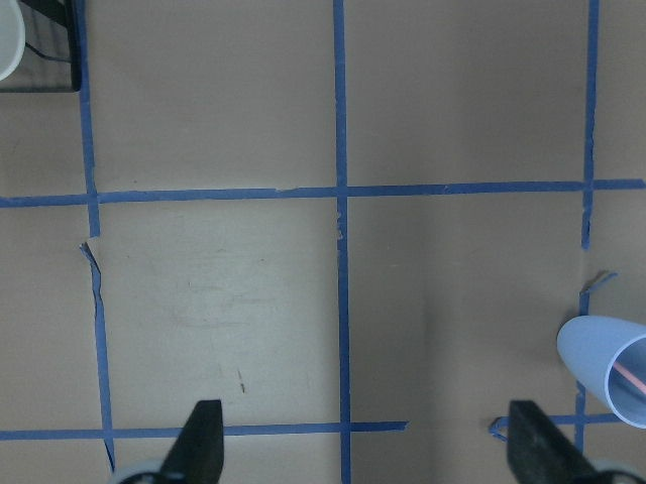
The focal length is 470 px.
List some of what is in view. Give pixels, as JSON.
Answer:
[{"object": "cup", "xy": [611, 369]}]

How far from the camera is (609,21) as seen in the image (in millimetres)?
439

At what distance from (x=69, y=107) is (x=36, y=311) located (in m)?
0.201

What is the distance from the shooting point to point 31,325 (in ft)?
1.513

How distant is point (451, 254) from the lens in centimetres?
45.9

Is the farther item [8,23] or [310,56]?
[310,56]

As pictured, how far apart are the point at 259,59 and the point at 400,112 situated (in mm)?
141

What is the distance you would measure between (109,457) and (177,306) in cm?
17.4

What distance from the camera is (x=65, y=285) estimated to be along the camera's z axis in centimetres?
45.8

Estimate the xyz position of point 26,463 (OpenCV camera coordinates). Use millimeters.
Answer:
(-305, 225, 475)

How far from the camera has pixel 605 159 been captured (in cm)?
45.2

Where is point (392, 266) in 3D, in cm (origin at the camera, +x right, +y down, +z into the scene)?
(6.5, 2.2, 46.0)

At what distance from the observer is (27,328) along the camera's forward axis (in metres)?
0.461

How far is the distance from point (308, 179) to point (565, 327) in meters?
0.290

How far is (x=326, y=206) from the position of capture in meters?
0.453

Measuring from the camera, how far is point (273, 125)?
0.445m

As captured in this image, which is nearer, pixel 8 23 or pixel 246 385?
pixel 8 23

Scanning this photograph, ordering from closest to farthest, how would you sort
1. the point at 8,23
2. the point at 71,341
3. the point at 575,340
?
the point at 8,23
the point at 575,340
the point at 71,341
